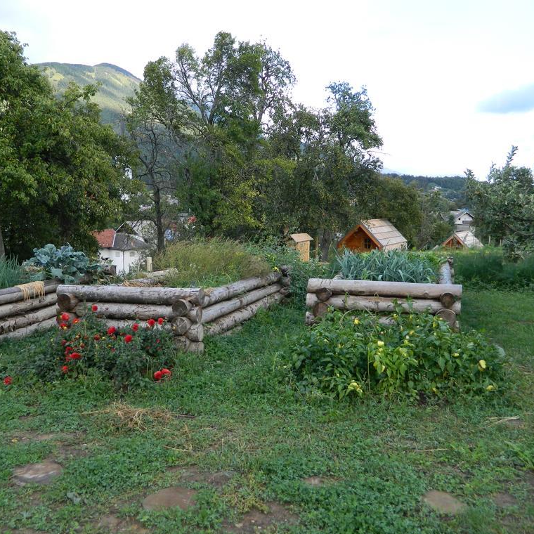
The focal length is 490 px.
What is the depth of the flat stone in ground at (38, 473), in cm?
343.2
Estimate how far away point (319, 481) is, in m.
3.264
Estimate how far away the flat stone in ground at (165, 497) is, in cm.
307.0
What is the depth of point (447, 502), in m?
2.980
